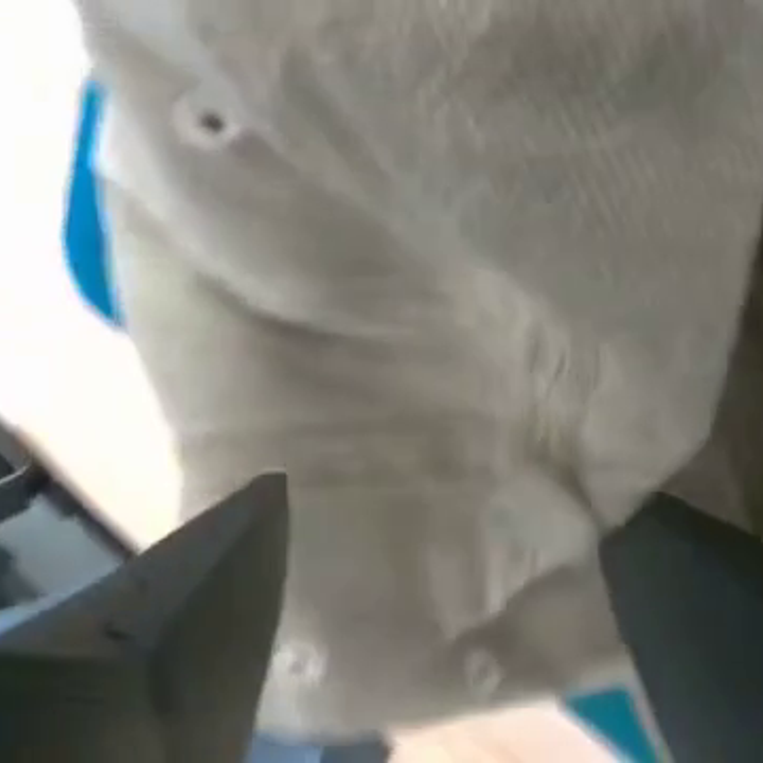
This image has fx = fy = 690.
Prompt: Where does the cloth at (569, 255) sit laterally compared with the fingertips in millimetres?
Response: 12 millimetres right

